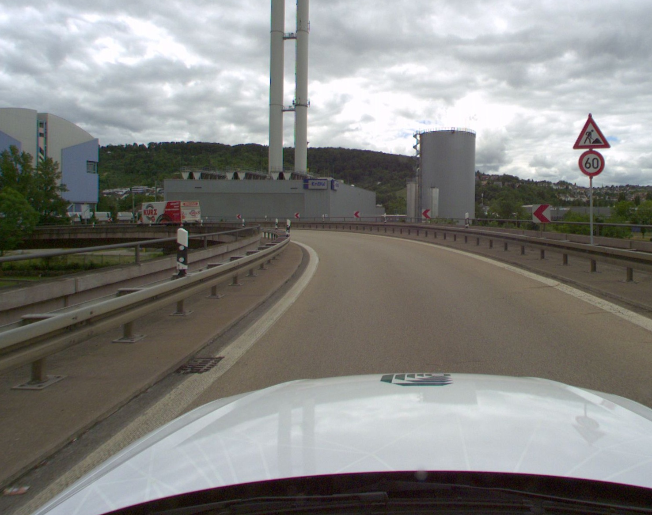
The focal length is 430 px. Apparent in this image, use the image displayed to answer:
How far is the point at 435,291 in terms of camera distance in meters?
8.07

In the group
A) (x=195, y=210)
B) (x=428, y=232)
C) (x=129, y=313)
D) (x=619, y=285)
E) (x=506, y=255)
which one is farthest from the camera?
(x=195, y=210)

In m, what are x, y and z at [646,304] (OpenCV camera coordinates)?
(4.65, 0.72, 5.59)

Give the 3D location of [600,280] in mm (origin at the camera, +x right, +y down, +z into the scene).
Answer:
(5275, 484, 7499)

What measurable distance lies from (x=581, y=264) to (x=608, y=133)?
3.35 meters

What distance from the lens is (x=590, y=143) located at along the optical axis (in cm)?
845

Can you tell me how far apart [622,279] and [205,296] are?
7.81 meters

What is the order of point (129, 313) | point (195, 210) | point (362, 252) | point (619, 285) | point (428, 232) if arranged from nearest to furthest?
point (129, 313) < point (619, 285) < point (362, 252) < point (428, 232) < point (195, 210)

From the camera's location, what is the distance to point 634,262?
659 cm

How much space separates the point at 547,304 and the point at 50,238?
2531 inches

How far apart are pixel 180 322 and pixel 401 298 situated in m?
3.51

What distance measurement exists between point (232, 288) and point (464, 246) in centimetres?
1022

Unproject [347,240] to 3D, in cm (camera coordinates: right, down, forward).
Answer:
(137, -100, 2552)

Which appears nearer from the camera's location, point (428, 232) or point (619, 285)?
point (619, 285)

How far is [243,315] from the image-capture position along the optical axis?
284 inches

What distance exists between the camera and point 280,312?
7244mm

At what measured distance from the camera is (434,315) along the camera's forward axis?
6328 mm

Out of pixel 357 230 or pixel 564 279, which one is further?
pixel 357 230

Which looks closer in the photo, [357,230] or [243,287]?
[243,287]

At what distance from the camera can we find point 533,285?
7.82 meters

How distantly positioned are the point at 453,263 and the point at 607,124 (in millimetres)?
5518

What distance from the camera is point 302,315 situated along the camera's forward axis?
277 inches

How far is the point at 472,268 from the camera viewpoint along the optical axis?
1069 cm
